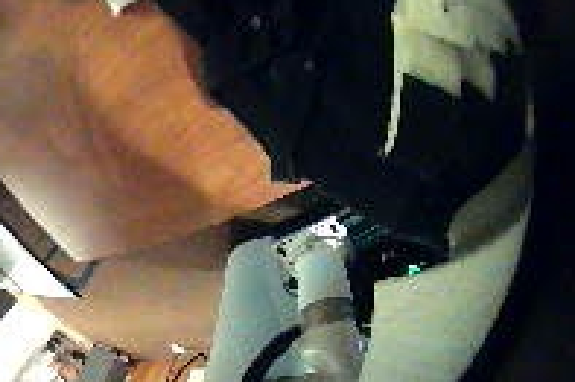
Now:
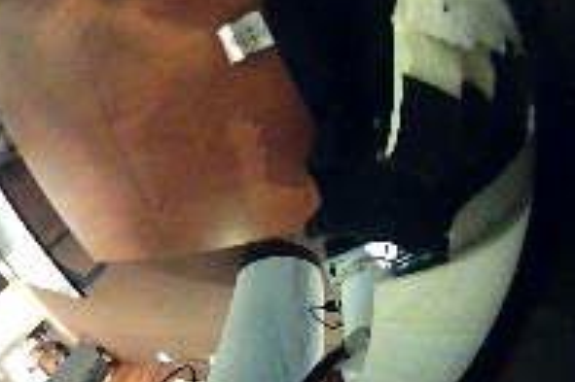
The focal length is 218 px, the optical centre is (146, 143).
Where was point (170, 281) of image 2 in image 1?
[167, 273]
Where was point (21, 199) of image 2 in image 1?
[10, 216]
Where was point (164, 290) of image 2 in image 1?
[164, 282]
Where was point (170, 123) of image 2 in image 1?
[106, 142]
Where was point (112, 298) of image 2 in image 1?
[113, 298]
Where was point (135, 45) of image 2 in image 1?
[69, 83]
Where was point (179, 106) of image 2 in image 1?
[110, 128]
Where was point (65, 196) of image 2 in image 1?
[42, 204]
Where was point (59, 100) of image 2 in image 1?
[22, 130]
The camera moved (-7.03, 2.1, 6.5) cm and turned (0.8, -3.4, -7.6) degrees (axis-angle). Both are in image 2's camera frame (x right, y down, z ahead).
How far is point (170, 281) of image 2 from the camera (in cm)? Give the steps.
In image 1: (167, 273)
Lens distortion: too large to triangulate
Estimated depth ≈ 165.4 cm
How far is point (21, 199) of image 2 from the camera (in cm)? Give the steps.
In image 1: (10, 216)
Lens distortion: too large to triangulate
Estimated depth ≈ 226.4 cm
